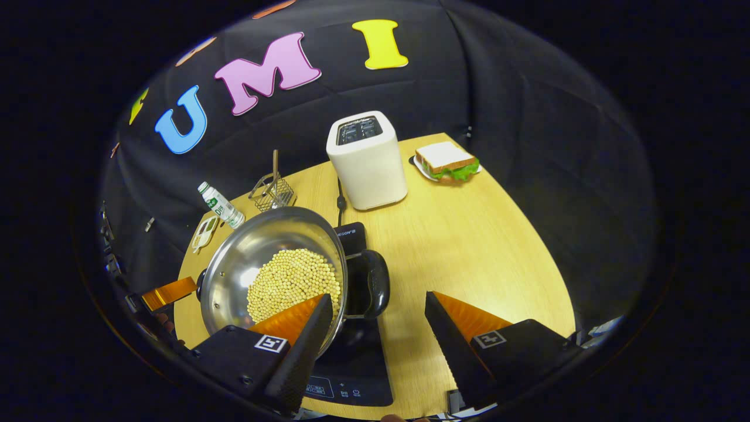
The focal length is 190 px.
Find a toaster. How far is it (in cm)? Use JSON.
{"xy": [368, 162], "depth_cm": 29.5}
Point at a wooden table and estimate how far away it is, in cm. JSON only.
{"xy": [469, 245], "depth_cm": 27.4}
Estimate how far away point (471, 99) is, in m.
0.608
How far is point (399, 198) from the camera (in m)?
0.370
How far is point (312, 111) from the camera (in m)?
0.560
